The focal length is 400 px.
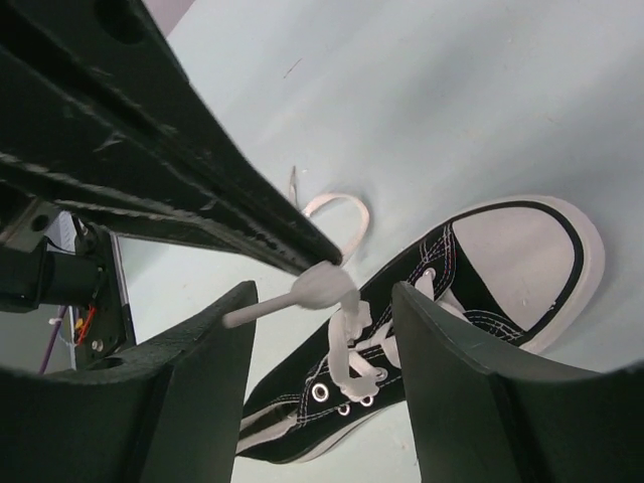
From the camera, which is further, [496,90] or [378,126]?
[378,126]

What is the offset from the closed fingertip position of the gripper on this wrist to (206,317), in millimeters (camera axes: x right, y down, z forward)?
(-31, 3, -44)

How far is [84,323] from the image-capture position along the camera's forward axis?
483 mm

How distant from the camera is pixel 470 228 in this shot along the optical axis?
0.214m

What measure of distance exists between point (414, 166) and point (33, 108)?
0.246m

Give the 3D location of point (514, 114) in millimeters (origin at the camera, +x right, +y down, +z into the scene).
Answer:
(121, -84, 251)

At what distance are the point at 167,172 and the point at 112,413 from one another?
0.051 meters

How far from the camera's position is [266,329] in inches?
13.13

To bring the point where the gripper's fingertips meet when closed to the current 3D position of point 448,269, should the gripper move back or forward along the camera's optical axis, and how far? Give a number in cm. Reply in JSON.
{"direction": "forward", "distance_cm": 6.1}

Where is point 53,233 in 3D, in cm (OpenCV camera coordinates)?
(-43.5, -1.6, 62.0)

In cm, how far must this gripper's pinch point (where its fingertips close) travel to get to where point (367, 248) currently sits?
14.8

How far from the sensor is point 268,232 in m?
0.100

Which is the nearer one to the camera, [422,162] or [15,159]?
[15,159]

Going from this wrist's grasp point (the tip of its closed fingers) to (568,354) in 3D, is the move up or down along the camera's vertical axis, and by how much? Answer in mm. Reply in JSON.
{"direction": "down", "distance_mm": 42}

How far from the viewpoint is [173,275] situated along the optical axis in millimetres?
424

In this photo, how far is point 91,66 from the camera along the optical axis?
74 millimetres

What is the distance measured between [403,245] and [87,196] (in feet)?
0.686

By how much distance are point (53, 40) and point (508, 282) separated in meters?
0.192

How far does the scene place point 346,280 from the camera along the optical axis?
0.105m

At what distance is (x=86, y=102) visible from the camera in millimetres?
75

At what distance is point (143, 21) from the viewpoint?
0.078 meters

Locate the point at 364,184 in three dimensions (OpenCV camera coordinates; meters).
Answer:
(0.030, -0.046, 0.307)

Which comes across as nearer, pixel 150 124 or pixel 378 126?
pixel 150 124

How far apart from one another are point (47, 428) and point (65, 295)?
0.488 metres

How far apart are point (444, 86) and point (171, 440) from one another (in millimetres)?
285

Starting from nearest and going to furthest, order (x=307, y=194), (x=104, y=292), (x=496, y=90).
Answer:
(x=496, y=90) < (x=307, y=194) < (x=104, y=292)

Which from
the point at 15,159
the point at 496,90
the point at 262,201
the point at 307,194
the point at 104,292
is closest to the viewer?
the point at 15,159
